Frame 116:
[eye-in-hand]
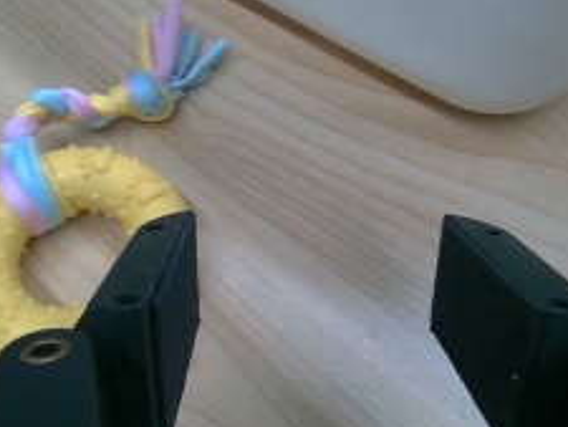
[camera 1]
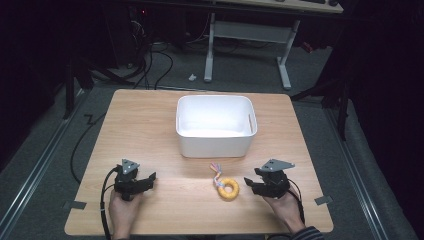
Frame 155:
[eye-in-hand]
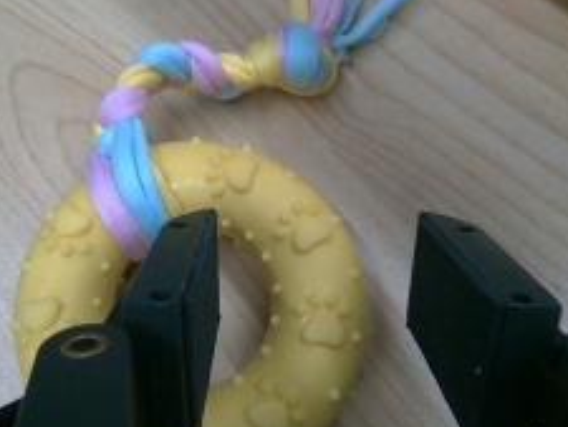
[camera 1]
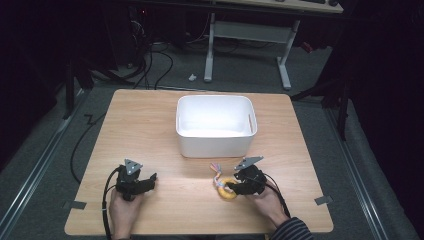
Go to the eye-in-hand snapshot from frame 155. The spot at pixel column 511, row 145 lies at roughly 131mm from the camera.
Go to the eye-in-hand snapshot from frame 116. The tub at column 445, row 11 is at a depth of 163mm.
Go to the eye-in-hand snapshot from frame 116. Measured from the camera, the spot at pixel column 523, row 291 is 77mm away.
